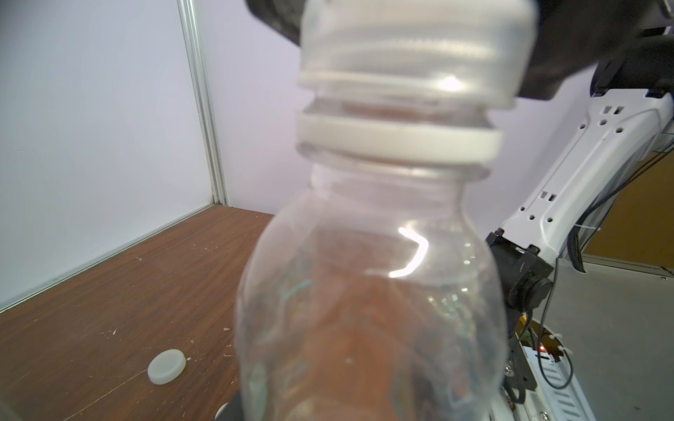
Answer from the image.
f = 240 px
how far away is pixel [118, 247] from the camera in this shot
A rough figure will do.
From where the picture was taken, pixel [118, 247] is about 535 millimetres away.

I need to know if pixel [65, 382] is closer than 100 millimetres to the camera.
No

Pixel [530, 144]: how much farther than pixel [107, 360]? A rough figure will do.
The depth of pixel [530, 144] exceeds that of pixel [107, 360] by 187 millimetres.

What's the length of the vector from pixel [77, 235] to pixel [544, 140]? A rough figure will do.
The real-world distance between pixel [77, 235] and pixel [544, 140] is approximately 966 millimetres.

